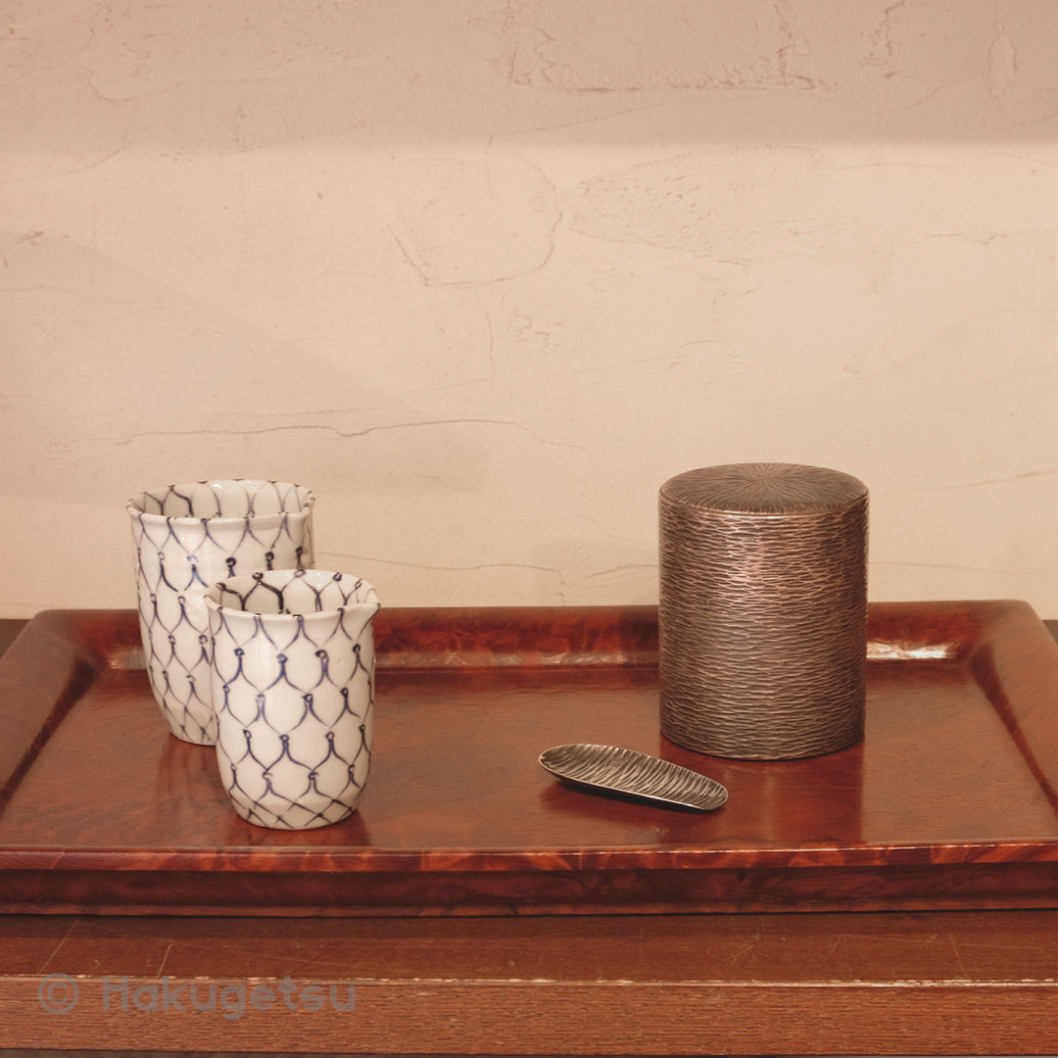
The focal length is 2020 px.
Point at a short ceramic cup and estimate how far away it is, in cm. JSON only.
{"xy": [201, 559], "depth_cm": 77.2}
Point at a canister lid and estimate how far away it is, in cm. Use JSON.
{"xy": [765, 490], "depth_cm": 77.6}
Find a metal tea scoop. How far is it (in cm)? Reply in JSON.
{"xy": [633, 776], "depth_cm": 75.2}
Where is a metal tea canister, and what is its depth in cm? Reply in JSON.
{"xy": [762, 609], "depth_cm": 76.3}
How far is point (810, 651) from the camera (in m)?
0.770
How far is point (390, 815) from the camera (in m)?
0.733
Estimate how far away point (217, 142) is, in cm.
97.6
